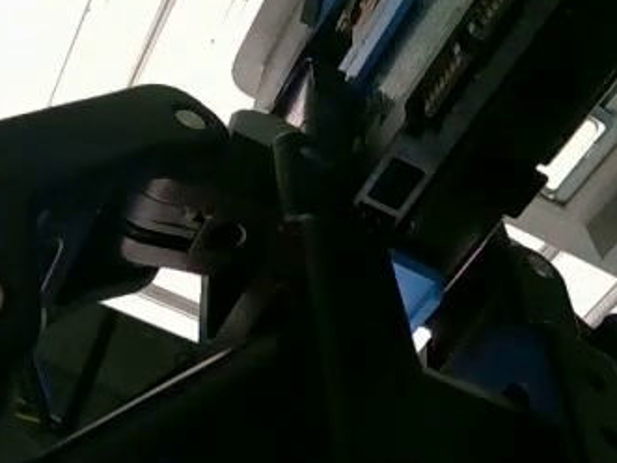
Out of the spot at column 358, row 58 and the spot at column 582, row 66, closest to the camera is the spot at column 582, row 66.
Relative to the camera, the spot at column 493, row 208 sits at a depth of 11 centimetres.
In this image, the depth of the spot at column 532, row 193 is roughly 11 centimetres.
